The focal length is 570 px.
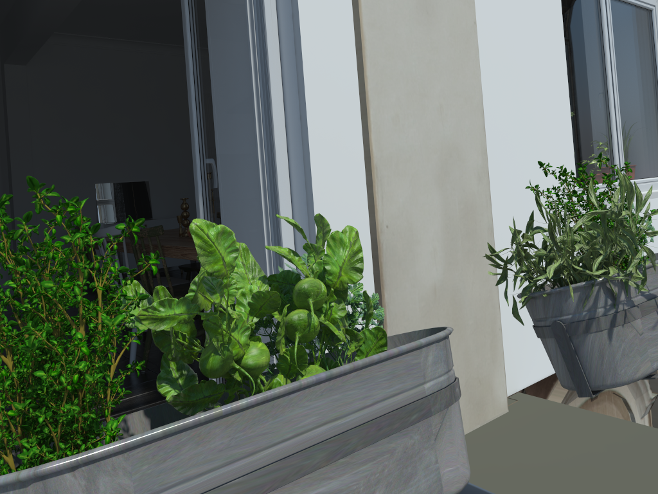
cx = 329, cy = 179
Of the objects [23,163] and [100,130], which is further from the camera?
[100,130]

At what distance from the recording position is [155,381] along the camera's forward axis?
2992 mm

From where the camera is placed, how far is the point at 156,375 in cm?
309

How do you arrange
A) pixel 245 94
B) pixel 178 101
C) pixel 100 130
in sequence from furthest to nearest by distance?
1. pixel 245 94
2. pixel 178 101
3. pixel 100 130

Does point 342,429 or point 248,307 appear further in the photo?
point 248,307

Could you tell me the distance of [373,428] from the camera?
50 cm

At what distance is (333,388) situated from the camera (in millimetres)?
490

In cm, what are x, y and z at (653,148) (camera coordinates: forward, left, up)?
(383, -220, 21)

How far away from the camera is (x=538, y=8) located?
2.76 m

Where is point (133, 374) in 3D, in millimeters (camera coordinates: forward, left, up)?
(3163, 1090, -1087)

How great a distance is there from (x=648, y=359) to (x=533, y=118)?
1977 millimetres

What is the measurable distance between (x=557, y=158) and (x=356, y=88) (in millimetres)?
1326

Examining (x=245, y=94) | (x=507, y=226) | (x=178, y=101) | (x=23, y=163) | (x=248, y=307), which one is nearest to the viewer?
(x=248, y=307)

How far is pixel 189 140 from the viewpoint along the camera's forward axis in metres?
8.03

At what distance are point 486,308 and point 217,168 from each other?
12.5 meters

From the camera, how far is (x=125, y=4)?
611 cm

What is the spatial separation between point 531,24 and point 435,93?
0.94m

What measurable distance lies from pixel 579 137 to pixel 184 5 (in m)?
2.25

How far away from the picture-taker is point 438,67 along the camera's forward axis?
2.12 metres

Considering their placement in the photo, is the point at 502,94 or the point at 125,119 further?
the point at 125,119

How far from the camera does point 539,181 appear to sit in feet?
8.77

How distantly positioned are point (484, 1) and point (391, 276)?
1339mm

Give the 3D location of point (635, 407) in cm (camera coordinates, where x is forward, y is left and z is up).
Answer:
(308, -167, -124)
